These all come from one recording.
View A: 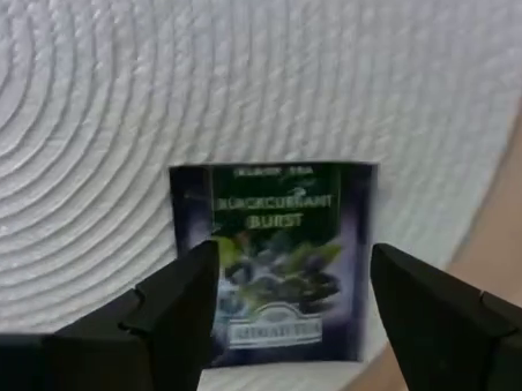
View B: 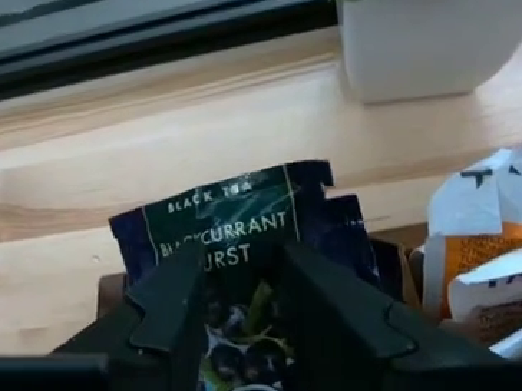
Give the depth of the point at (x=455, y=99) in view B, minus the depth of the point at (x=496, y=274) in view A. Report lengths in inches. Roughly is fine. 3
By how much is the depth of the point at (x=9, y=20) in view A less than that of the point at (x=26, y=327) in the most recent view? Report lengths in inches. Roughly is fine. 3
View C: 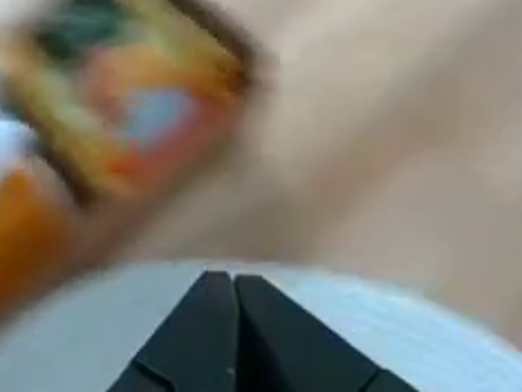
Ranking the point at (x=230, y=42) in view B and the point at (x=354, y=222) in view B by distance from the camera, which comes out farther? point at (x=230, y=42) in view B
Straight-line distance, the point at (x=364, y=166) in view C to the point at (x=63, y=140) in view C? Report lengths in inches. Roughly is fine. 6
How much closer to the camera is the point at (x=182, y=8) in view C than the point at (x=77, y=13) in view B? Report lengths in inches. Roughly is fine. 43
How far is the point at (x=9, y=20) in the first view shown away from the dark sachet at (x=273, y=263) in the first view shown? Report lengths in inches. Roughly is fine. 4
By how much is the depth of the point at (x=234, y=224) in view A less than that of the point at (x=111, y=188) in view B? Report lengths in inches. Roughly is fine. 4
